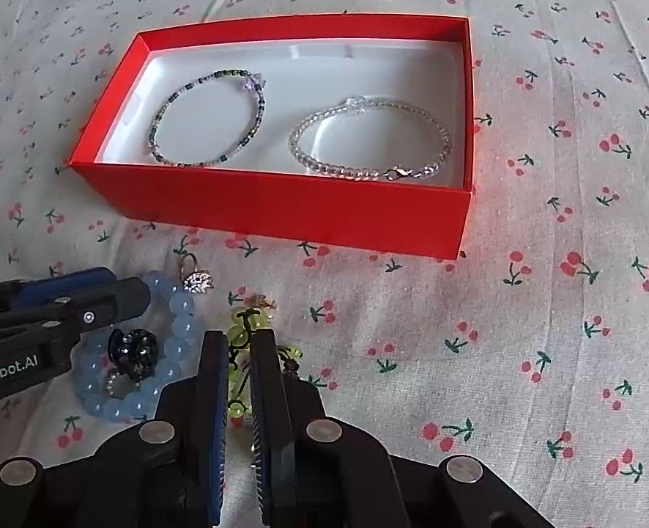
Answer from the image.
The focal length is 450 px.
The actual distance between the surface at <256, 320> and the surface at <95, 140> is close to 0.12 metres.
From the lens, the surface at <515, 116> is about 0.21 metres away.
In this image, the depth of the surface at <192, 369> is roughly 0.19 metres.
